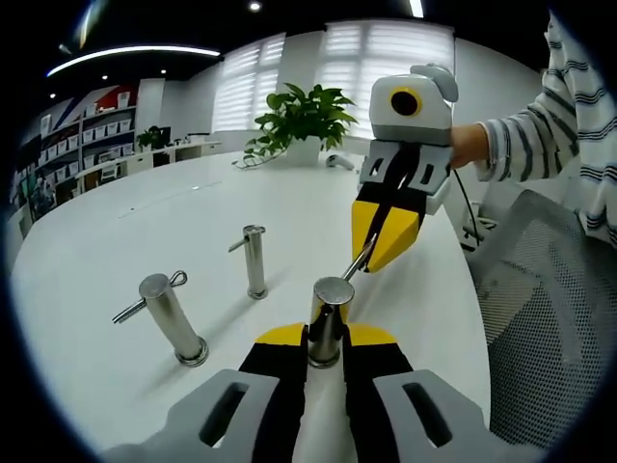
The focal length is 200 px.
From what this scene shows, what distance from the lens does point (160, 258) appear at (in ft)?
0.602

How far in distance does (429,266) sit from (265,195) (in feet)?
1.104

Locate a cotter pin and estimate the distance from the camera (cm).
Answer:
(357, 261), 12.6 cm

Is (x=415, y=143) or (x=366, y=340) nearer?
(x=366, y=340)

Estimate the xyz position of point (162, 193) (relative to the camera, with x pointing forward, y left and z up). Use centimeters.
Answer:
(37.5, 38.6, 10.2)

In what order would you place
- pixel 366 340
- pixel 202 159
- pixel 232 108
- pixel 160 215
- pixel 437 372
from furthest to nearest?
pixel 232 108
pixel 202 159
pixel 160 215
pixel 437 372
pixel 366 340

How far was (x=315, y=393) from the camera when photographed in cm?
9.9

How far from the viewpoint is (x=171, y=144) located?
2423 mm

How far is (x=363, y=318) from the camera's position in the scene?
0.160 m

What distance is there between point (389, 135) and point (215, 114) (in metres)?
4.229

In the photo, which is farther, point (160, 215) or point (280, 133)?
point (280, 133)

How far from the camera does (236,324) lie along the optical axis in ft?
0.451

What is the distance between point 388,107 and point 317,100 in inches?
28.61

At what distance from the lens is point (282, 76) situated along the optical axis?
7.470ft

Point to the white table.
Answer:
(107, 242)

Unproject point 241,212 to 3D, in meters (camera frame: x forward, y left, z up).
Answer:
(0.322, 0.135, 0.039)

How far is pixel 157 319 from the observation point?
76mm

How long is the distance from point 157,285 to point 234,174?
1.897 ft

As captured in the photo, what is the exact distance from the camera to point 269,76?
7.743 ft
